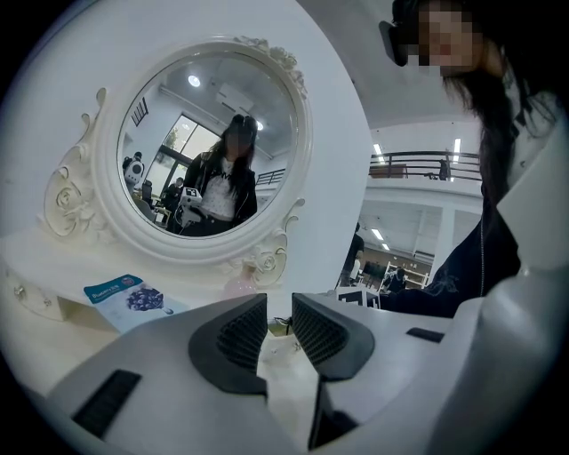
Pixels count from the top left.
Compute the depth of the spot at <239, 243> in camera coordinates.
The camera is 31.9 centimetres from the spot at <239, 243>.

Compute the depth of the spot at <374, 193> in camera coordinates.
The camera is 241.9 centimetres from the spot at <374, 193>.

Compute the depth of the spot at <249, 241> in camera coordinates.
The camera is 33.5 centimetres from the spot at <249, 241>.

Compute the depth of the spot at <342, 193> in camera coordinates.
The camera is 64.6 centimetres from the spot at <342, 193>.

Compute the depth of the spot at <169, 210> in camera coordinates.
The camera is 24.0 centimetres from the spot at <169, 210>.

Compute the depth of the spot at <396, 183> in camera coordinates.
The camera is 204.8 centimetres from the spot at <396, 183>.

